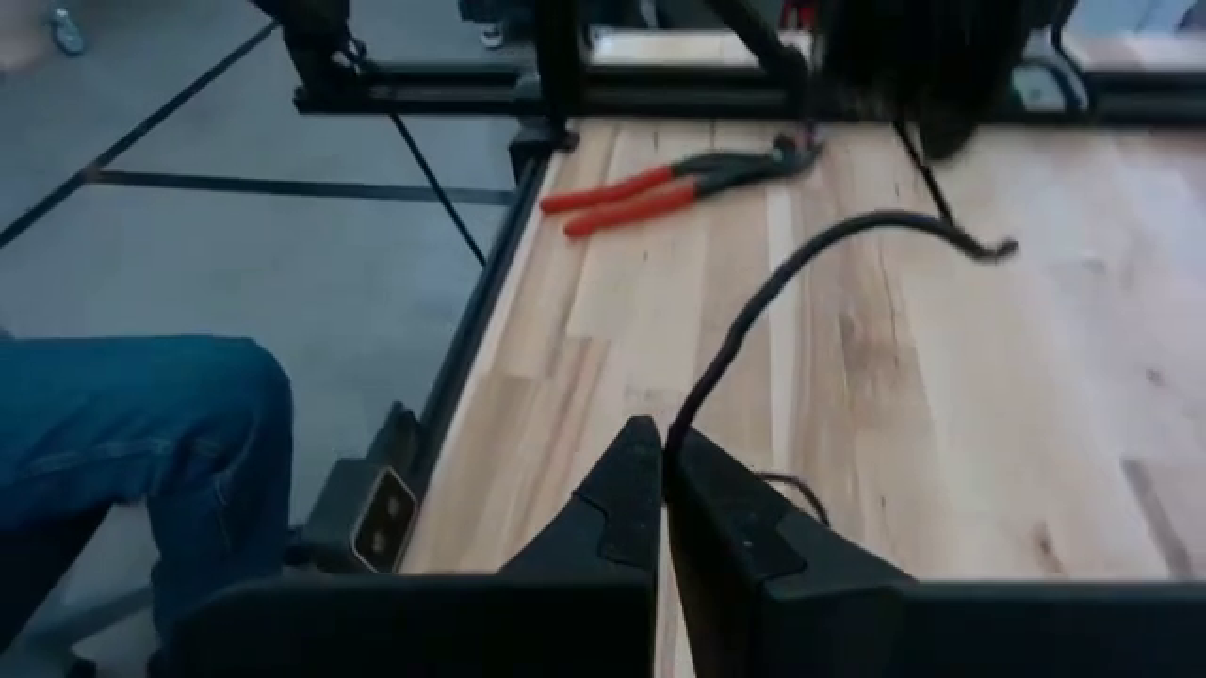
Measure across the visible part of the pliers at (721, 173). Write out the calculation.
Real span: about 19.6 cm
Opposite edges: (593, 209), (820, 146)
Span in the image = sqrt((820 - 593)^2 + (209 - 146)^2) = 236 px
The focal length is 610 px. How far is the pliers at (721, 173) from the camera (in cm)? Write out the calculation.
Distance = focal length * real span / span in the image = 610 * 19.6 / 236 = 50.7 cm
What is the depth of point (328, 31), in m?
0.560
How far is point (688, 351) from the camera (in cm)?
38.3
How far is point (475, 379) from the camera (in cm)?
37.9
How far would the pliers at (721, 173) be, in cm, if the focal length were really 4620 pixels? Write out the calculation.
Distance = focal length * real span / span in the image = 4620 * 19.6 / 236 = 383.7 cm
